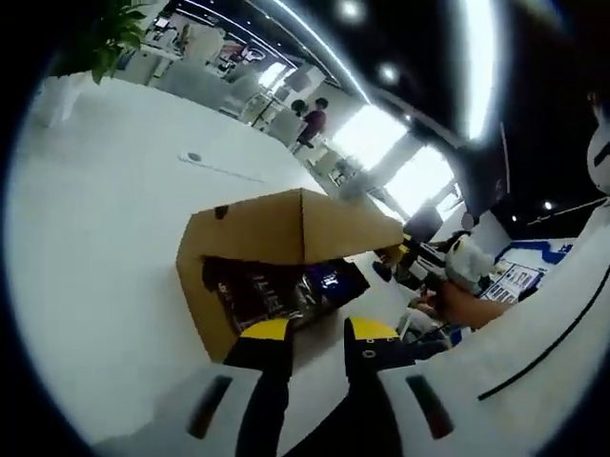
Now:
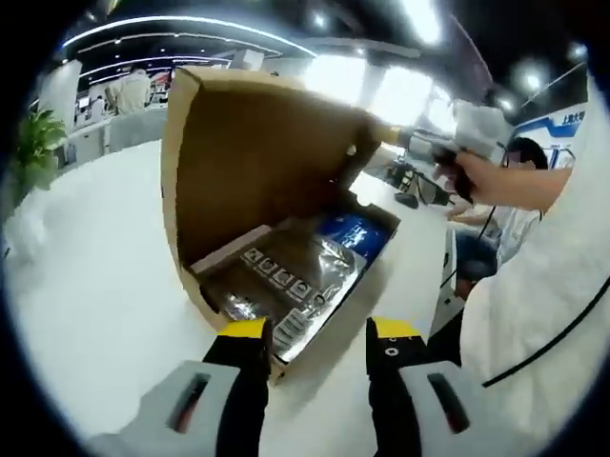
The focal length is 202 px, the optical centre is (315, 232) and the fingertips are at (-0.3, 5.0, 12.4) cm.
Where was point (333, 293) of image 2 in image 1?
[296, 318]
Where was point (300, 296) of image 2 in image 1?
[272, 308]
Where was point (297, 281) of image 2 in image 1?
[274, 296]
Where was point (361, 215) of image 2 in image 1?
[340, 268]
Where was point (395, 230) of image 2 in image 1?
[361, 292]
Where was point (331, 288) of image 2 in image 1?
[296, 313]
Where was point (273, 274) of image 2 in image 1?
[258, 282]
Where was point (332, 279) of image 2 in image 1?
[301, 307]
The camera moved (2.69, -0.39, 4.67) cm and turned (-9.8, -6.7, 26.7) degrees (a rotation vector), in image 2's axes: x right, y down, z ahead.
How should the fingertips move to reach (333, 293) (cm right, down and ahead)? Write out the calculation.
Same point in image 1: (296, 318)
Lens distortion: too large to triangulate
Depth by eye ≈ 20.0 cm
Right of the camera ≈ 1.8 cm
Down from the camera ≈ 6.3 cm
From the fingertips = (right, down, depth) - fingertips = (1.8, 6.3, 20.0) - (-0.3, 5.0, 12.4) = (2.1, 1.3, 7.6) cm
Is that point where the fingertips would close? no
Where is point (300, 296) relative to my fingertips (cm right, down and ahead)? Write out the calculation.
Same point in image 1: (272, 308)
Lens distortion: small
With the camera's turn undone = (272, 308) rotated by (9.8, 6.7, -26.7) degrees = (326, 276)
Shift in x = 326 - 300 = 26 px
Pixels from centre = 326 - 315 = 11 px
Depth = (focal length * move right - pixels from centre * move ahead) / shift = (202 * 2.69 - 11 * 4.67) / 26 = (543.38 - 51.37) / 26 = 492.01 / 26 = 18.9 cm
Right of the camera ≈ -1.4 cm
Down from the camera ≈ 6.3 cm
From the fingertips = (right, down, depth) - fingertips = (-1.4, 6.3, 18.9) - (-0.3, 5.0, 12.4) = (-1.1, 1.3, 6.5) cm
Is that point where the fingertips would close? no
